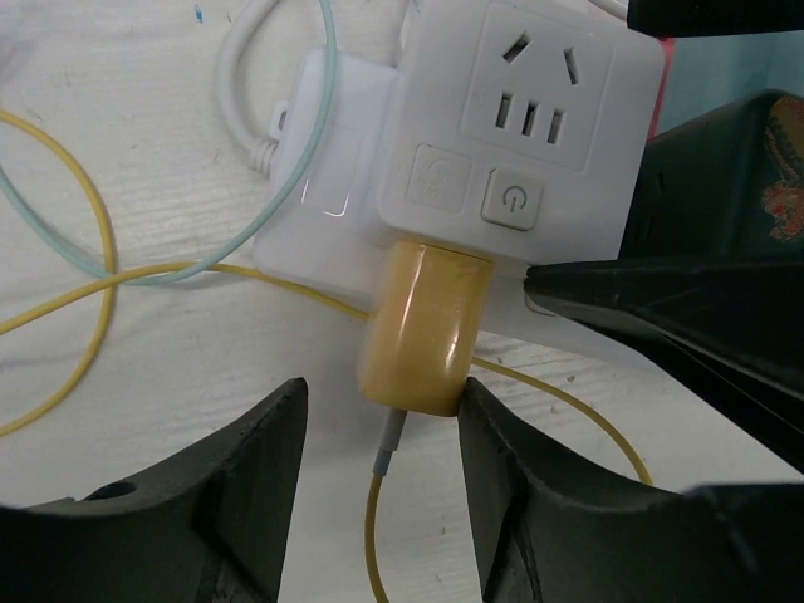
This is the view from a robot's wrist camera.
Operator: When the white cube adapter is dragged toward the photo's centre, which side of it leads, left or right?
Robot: left
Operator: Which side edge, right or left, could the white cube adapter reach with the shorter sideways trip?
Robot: right
